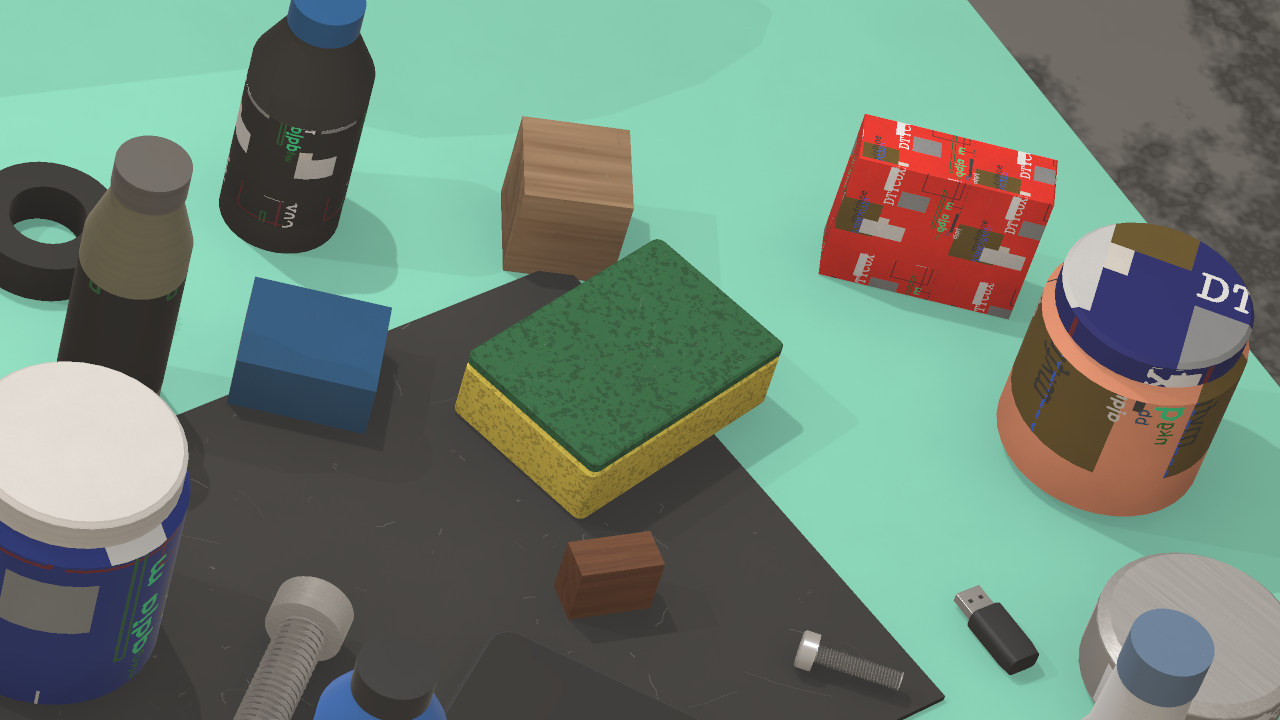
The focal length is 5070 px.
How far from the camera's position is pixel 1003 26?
3.60 meters

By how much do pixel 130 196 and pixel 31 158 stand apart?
0.19 meters

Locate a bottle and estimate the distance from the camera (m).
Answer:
[298,127], 2.045 m

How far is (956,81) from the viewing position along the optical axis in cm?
226.0

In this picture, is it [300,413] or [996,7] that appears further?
[996,7]

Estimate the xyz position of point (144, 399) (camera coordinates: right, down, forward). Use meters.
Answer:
(-0.184, 0.015, 1.880)

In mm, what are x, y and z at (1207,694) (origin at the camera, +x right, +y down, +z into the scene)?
(224, 132, 1997)

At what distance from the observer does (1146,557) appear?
204.3cm

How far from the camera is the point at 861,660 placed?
2.00 meters

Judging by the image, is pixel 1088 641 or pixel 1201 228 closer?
pixel 1088 641

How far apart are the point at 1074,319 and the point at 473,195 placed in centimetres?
27.1

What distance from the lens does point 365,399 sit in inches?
79.60

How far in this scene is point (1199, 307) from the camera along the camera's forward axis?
2057 millimetres

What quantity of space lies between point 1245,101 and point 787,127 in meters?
1.44

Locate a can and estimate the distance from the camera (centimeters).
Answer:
(1218,608), 203.0 centimeters

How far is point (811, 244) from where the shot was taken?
85.44 inches

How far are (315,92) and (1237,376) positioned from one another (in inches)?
15.41

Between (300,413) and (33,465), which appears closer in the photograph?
(33,465)

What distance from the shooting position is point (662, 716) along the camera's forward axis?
196.0 cm
